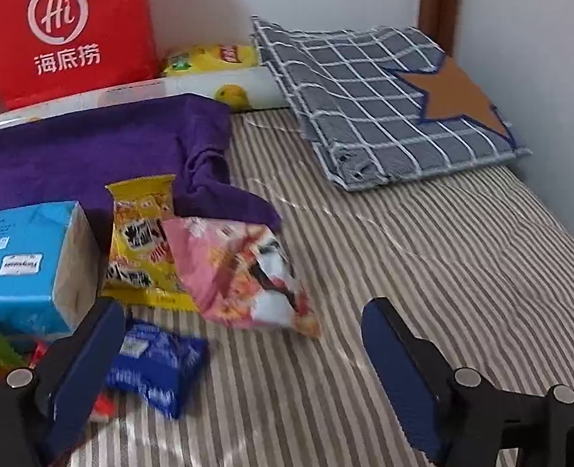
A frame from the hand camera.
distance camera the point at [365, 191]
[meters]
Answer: 0.322m
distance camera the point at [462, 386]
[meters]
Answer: 0.074m
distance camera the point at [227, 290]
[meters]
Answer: 0.189m
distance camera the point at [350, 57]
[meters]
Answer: 0.452m
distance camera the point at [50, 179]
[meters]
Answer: 0.319m
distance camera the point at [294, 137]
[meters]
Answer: 0.400m
